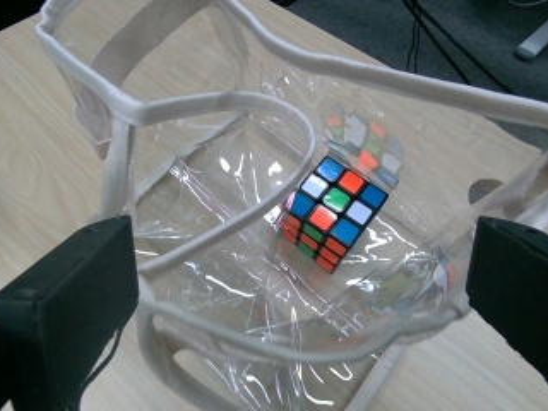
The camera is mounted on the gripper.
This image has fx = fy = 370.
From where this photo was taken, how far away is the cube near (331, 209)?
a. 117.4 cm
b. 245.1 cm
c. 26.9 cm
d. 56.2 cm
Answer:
c.
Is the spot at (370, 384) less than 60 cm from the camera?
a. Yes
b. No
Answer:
a.
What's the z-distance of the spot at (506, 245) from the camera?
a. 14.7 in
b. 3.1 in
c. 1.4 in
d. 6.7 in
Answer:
b.
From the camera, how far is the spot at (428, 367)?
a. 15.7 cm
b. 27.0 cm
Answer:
b.
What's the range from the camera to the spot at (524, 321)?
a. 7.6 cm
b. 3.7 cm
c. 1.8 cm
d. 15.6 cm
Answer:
a.
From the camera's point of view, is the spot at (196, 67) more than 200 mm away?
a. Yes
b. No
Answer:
a.
